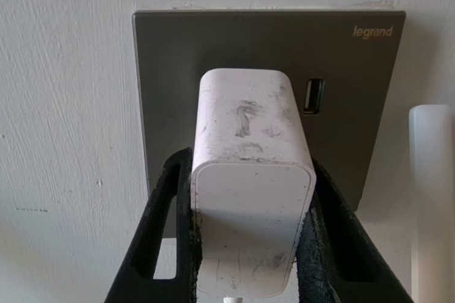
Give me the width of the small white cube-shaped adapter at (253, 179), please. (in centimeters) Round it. 3 cm or so.
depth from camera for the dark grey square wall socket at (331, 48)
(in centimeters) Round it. It's roughly 13 cm from the lens.
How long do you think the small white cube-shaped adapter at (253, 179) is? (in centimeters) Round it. 7 cm, roughly.
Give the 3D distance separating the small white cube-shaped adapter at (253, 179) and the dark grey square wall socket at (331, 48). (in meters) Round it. It comes to 0.06 m.
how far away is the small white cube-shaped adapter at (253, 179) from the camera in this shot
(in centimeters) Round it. Around 10 cm.
